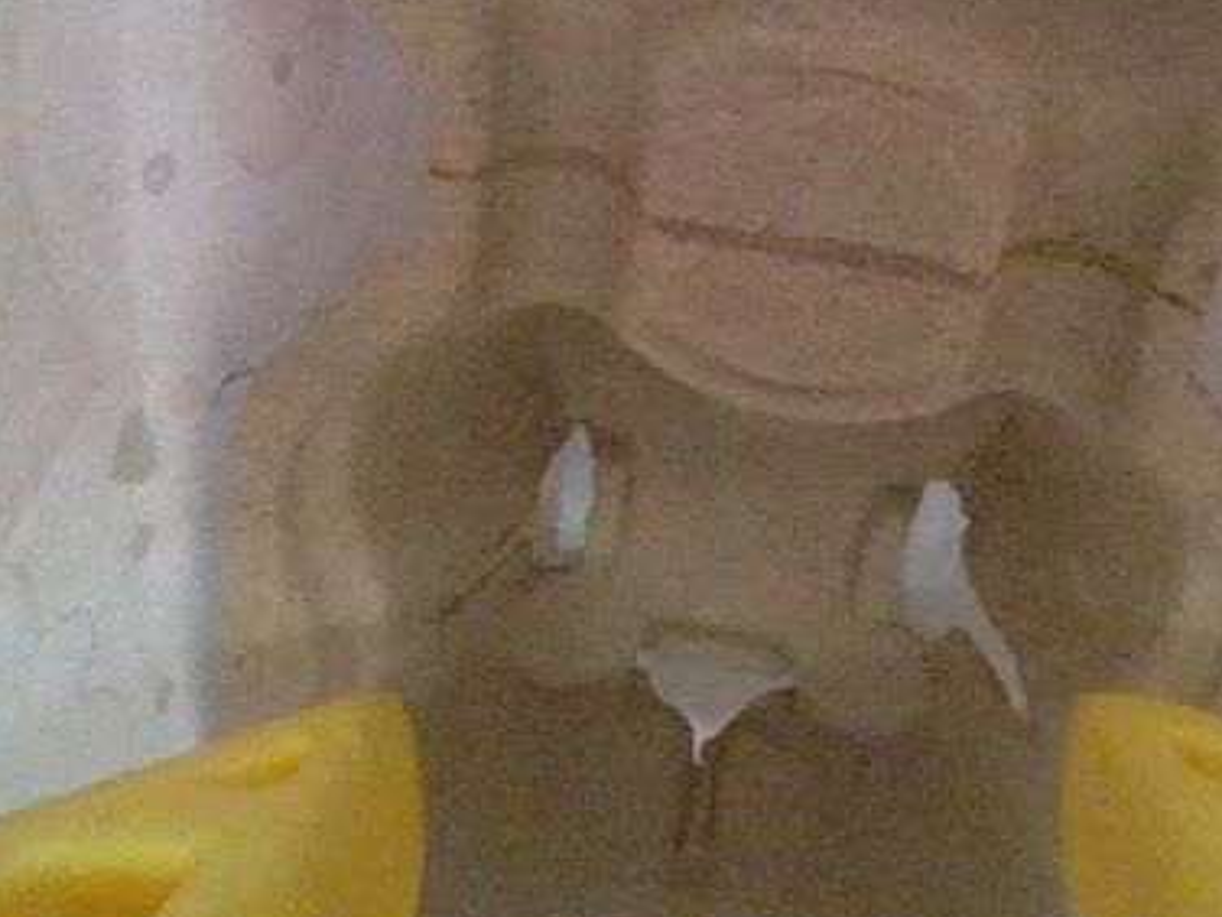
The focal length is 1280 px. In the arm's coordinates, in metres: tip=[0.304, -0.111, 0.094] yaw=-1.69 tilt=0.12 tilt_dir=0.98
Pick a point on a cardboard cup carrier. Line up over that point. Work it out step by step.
Cardboard cup carrier: pixel (781, 258)
Going straight down, the gripper lands at: (797, 328)
Gap right in the picture ~ 0.001 m
Gap up in the picture ~ 0.027 m
Picture right, in the arm's axes = (cos(yaw), sin(yaw)) = (cos(-1.69), sin(-1.69)) = (-0.119, -0.993)
Picture up, in the arm's axes = (-sin(yaw), cos(yaw)) = (0.993, -0.119)
Move = gap right * picture right + gap up * picture up = 0.001 * (-0.119, -0.993) + 0.027 * (0.993, -0.119) = (0.027, -0.004) m
New position = tip + move = (0.304, -0.111) + (0.027, -0.004) = (0.331, -0.115) m
Distance to move = sqrt(0.027**2 + (-0.004)**2) = 0.027 m
Lined up to begin with (within 0.02 m)? 0.027 >= 0.02, so no
